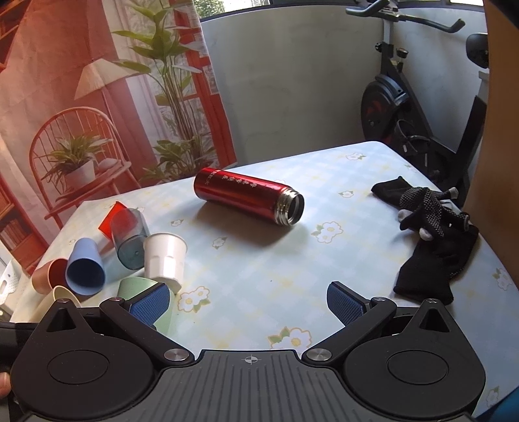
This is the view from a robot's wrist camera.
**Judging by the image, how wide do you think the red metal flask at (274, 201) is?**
About 5.3 centimetres.

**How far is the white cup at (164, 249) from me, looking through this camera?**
Roughly 29.8 centimetres from the viewpoint.

